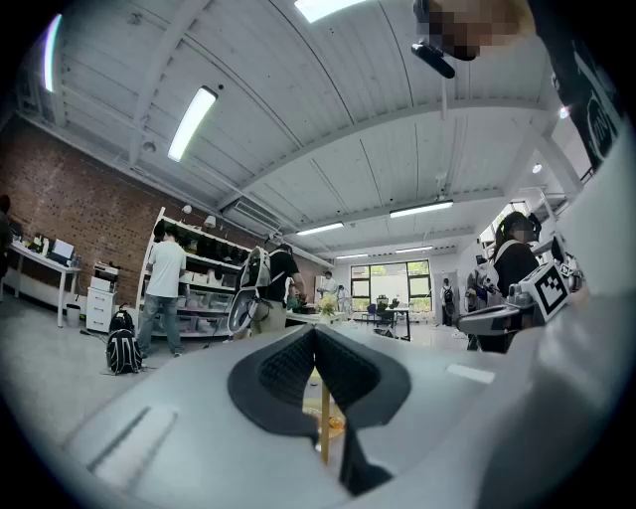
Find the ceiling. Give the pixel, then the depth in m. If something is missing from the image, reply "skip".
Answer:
<338, 119>, 1.43 metres
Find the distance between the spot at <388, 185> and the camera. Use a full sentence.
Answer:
The image puts the spot at <388, 185> at a depth of 2.45 metres.
